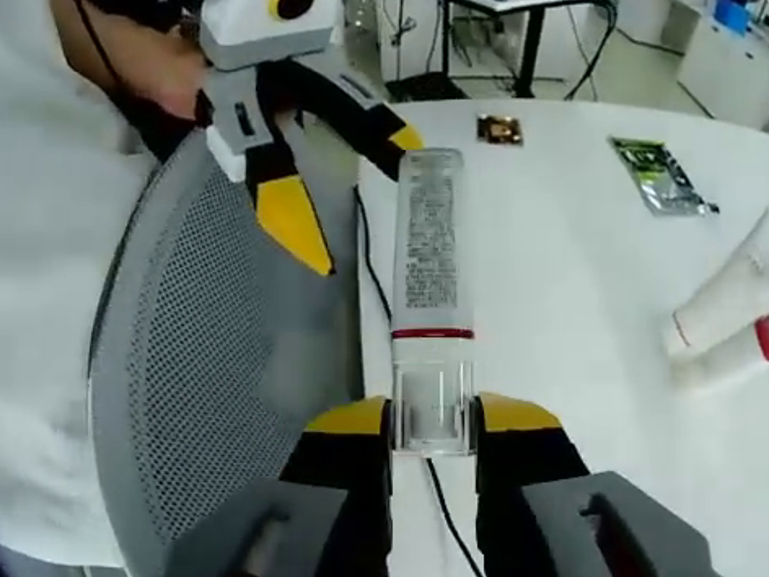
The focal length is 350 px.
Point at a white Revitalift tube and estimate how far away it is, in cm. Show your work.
Position in the image: (434, 334)
Endpoints: (393, 301), (470, 301)
Span in pixels = 470 - 393 = 77 px
True span ≈ 2.6 cm
Depth = focal length × true span / span in pixels = 350 × 2.6 / 77 = 11.8 cm
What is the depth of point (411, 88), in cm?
172.7
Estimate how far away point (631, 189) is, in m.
0.402
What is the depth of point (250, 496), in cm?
4.7
